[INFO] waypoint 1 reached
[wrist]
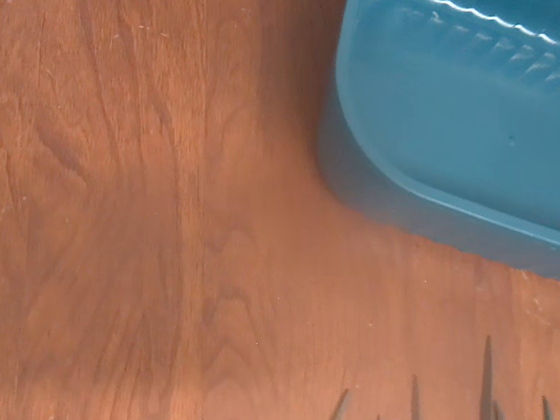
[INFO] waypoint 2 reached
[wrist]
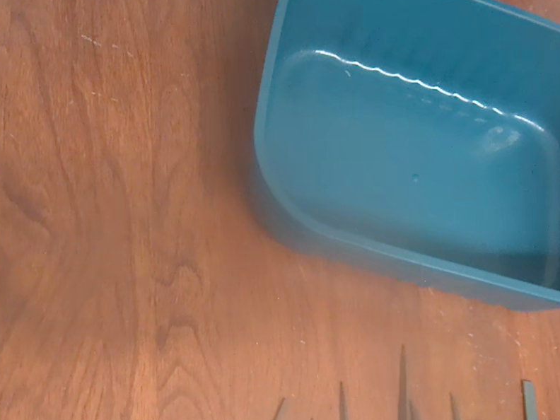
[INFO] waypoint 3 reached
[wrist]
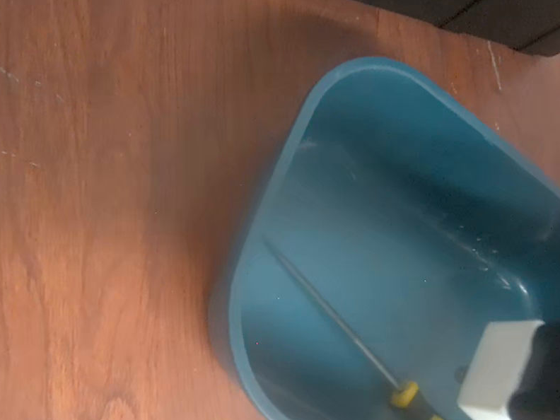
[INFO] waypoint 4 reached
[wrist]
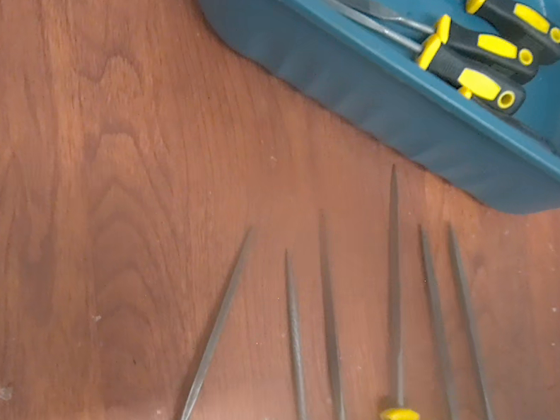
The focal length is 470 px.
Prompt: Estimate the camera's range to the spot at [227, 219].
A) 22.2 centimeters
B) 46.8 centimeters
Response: A

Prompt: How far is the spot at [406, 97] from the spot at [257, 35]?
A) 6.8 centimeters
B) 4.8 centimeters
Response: A

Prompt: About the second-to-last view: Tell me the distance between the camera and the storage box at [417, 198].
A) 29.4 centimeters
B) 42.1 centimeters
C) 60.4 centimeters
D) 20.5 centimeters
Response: A

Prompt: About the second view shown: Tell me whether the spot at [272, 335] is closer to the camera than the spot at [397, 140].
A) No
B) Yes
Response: B

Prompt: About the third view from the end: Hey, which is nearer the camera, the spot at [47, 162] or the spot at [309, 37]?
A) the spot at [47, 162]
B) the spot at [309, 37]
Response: A

